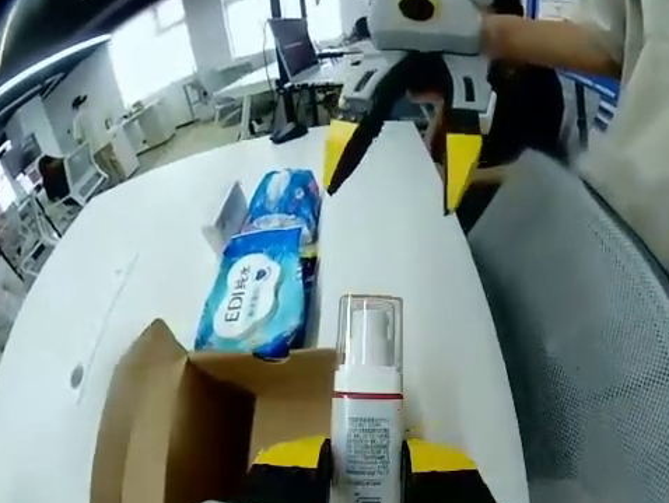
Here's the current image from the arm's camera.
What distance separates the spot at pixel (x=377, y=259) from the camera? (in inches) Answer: 14.5 inches
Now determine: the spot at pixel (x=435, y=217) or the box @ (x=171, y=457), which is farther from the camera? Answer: The spot at pixel (x=435, y=217)
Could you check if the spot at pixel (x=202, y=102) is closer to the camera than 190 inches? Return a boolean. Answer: True
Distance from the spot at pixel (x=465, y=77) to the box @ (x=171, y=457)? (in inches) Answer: 13.0 inches
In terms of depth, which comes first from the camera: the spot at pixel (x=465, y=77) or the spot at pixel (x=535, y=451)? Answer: The spot at pixel (x=465, y=77)
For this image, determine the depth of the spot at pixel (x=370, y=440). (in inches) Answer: 3.4 inches
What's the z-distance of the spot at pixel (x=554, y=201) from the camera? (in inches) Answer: 9.9 inches
